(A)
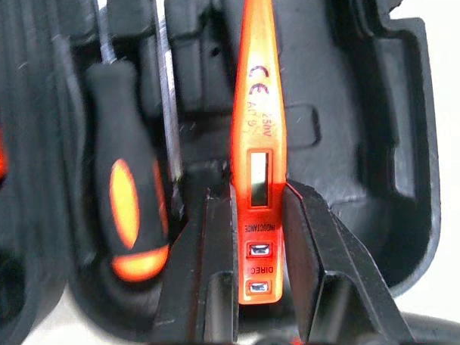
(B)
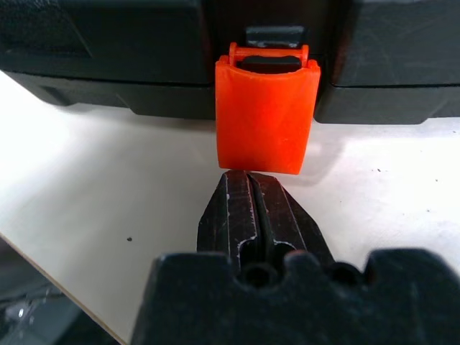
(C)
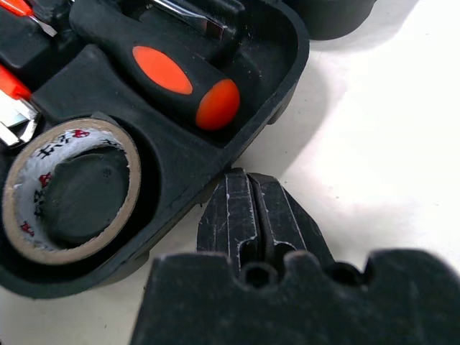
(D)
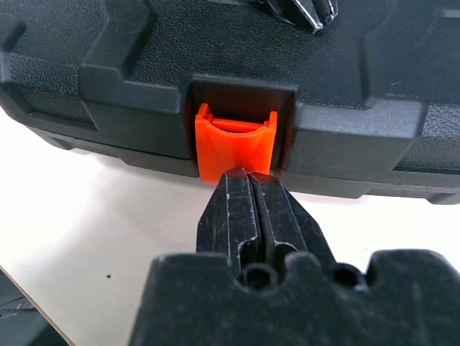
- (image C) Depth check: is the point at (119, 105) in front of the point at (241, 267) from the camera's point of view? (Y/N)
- N.
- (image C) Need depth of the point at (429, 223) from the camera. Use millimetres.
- 102mm.
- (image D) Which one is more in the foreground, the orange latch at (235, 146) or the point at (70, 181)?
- The orange latch at (235, 146).
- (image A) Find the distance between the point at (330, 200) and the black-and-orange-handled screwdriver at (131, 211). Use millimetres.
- 79mm.
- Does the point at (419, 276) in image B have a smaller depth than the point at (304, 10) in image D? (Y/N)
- Y.
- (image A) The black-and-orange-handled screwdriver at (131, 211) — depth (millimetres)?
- 105mm.
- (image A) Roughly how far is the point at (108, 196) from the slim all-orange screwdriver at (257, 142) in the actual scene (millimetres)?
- 57mm.
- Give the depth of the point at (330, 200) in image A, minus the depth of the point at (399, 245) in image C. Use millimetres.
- 23mm.
